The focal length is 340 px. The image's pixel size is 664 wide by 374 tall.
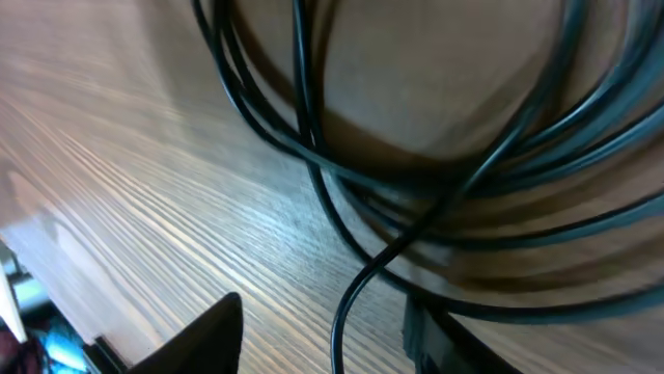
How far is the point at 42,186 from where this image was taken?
1.086 feet

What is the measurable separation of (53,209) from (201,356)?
365mm

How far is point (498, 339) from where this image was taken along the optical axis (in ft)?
0.317

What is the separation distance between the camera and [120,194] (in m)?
0.224

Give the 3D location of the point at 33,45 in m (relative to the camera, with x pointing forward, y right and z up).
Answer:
(0.242, -0.214, 0.102)

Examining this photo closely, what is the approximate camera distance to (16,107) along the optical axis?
0.310 metres

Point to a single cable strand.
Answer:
[342,305]

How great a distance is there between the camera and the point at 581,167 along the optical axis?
2.90 inches

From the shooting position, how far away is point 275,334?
16.3 centimetres

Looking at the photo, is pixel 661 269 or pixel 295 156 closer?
pixel 661 269

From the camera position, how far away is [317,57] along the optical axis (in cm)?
10.6

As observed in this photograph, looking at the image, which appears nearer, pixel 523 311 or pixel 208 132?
pixel 523 311

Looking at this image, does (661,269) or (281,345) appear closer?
(661,269)

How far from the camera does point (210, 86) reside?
0.459ft

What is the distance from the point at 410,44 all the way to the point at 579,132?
4.5 cm

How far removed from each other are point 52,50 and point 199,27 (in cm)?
16.9

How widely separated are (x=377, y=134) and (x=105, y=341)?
0.401 m

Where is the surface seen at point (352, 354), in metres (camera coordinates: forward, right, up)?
(0.135, 0.009, -0.068)
